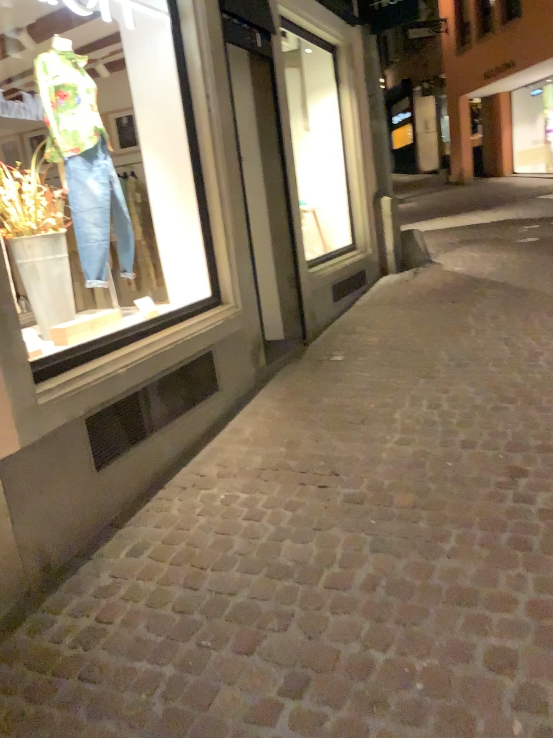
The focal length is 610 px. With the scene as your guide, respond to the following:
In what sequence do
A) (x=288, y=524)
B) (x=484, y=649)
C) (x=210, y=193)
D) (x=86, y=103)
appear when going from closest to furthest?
(x=484, y=649) → (x=288, y=524) → (x=86, y=103) → (x=210, y=193)

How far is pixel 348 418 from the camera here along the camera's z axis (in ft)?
10.9

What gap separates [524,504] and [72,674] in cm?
168

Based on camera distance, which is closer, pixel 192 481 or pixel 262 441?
pixel 192 481

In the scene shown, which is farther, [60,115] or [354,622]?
[60,115]

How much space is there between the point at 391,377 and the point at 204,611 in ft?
6.99

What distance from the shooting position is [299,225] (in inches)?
193

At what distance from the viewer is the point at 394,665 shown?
1685mm

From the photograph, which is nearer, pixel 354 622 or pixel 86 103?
pixel 354 622

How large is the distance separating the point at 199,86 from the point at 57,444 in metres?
2.28

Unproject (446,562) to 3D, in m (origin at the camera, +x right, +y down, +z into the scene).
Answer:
(0.58, 0.68, 2.06)

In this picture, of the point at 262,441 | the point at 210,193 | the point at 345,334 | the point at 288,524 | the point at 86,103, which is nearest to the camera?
the point at 288,524

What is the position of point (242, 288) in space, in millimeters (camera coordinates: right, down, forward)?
(-211, -460, 3879)

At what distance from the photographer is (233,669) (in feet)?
5.79

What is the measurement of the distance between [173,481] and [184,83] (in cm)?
231

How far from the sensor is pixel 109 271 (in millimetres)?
3561

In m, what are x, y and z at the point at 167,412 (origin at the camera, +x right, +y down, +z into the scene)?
(-0.56, 0.26, 3.14)

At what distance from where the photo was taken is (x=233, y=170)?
12.4 ft

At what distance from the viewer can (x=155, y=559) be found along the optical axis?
233 cm

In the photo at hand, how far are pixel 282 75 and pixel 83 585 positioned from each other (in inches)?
147

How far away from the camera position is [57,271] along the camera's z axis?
10.6 feet

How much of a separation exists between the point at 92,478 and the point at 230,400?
4.18 ft

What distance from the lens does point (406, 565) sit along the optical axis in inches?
82.0
